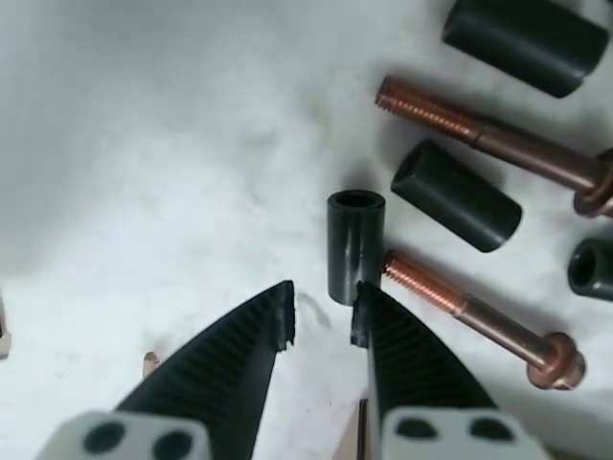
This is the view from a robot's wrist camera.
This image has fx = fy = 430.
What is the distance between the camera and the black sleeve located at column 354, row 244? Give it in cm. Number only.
13.0
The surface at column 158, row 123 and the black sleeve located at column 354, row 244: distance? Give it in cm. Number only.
7.0
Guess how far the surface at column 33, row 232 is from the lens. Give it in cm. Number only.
15.4
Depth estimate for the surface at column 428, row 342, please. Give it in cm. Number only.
10.3
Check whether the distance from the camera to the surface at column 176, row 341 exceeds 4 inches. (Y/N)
Y.
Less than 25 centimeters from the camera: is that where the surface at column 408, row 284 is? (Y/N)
Y.
